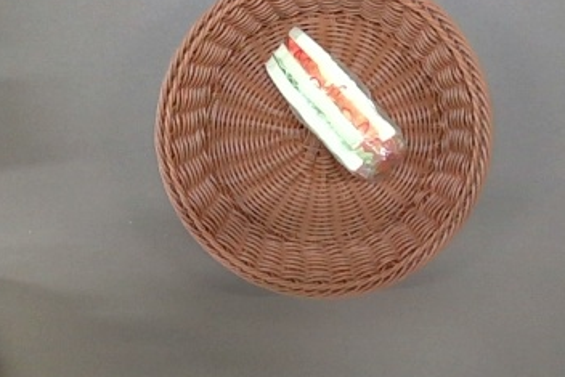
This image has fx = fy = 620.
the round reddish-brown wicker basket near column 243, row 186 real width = 29.1 cm.
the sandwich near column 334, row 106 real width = 5.1 cm.
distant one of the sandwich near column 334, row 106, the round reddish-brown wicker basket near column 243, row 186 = The round reddish-brown wicker basket.
